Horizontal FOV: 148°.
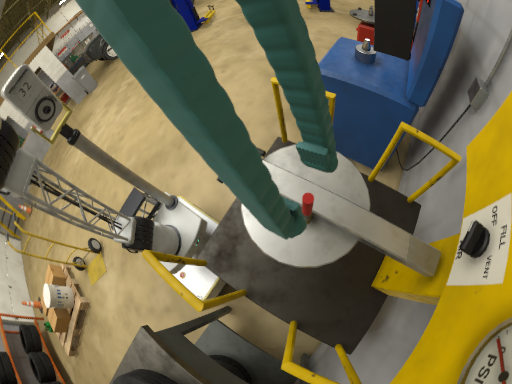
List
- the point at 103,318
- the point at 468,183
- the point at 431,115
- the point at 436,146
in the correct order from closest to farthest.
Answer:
the point at 468,183 < the point at 436,146 < the point at 431,115 < the point at 103,318

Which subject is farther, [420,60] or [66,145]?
[66,145]

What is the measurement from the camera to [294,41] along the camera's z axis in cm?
10.1

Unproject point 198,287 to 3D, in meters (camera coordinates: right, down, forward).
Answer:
(-0.370, 0.615, 1.142)

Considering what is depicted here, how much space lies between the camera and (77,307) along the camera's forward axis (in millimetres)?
1398

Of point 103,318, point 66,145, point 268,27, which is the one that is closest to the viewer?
point 268,27

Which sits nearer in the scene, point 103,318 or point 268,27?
point 268,27

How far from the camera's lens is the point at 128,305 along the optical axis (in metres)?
1.456

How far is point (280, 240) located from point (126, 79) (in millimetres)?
5132

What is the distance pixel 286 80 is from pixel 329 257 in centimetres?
29.3

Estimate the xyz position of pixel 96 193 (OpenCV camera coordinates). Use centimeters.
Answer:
(-221.6, 2.1, 213.9)

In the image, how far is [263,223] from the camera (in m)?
0.194

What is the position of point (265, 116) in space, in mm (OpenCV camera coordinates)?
(96, -764, 1911)

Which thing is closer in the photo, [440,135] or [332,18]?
[440,135]

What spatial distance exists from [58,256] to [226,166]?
12.582 feet

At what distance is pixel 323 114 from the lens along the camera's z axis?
16.3 cm

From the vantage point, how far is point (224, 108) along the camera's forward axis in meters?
0.082

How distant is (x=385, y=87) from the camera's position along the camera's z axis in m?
0.821

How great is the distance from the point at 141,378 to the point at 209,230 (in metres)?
0.984

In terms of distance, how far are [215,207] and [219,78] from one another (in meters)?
1.839

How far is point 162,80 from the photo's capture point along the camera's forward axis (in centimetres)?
6.0

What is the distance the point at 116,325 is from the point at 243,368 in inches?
59.92

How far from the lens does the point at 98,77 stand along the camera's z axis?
4.637 metres
